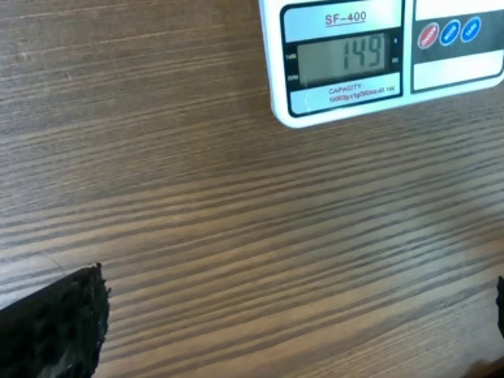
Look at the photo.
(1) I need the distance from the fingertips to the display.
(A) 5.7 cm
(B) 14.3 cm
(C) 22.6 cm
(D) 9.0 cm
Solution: B
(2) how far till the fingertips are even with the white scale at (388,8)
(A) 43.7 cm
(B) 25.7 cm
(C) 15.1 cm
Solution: C
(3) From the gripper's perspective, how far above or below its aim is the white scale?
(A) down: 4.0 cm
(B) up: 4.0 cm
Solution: B
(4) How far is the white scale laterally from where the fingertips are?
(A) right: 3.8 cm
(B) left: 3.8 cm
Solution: A
